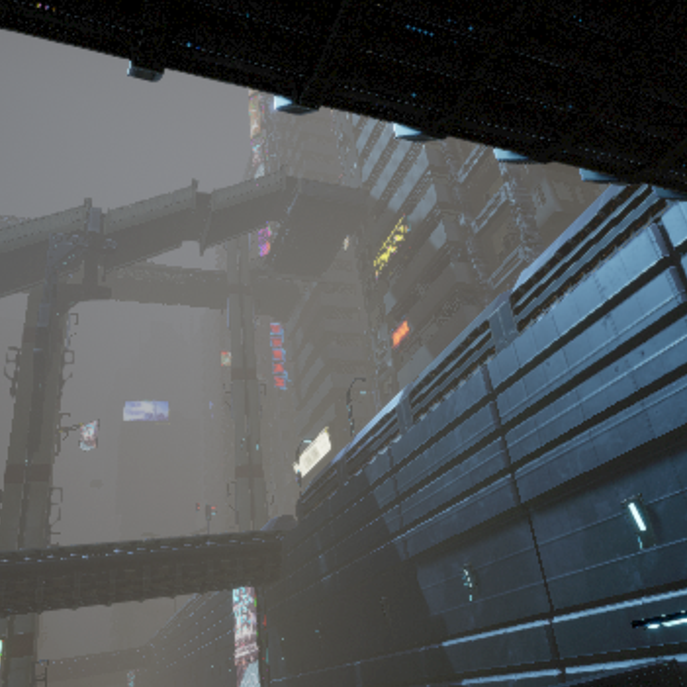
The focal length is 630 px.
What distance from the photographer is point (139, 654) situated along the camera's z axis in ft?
247

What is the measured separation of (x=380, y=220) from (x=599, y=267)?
3443 centimetres

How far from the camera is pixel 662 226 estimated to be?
10862mm

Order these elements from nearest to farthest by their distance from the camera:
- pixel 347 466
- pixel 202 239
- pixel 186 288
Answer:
pixel 347 466, pixel 202 239, pixel 186 288

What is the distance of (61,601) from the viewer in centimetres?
2773

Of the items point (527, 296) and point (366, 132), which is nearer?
point (527, 296)

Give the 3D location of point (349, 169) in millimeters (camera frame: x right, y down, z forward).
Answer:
(819, -15994, 57055)

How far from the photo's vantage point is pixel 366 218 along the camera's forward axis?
50833 millimetres

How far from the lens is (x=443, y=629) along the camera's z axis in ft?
56.4

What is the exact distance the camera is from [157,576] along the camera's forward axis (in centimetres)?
2878

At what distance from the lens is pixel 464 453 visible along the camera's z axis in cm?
1635

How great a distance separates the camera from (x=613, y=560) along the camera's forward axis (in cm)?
1157

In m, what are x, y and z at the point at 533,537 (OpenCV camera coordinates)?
(4.35, 4.36, 13.86)

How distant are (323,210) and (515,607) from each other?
129 feet

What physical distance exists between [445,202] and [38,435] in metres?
27.9

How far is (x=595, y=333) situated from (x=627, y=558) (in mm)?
4291

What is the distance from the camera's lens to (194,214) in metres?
46.1

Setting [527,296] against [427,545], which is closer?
[527,296]

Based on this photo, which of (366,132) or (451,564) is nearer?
(451,564)

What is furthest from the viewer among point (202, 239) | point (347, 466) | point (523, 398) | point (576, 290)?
point (202, 239)

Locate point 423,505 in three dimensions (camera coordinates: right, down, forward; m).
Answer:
(2.43, 4.70, 18.19)

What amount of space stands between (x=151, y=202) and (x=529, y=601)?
123 ft

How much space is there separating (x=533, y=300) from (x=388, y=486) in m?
8.68
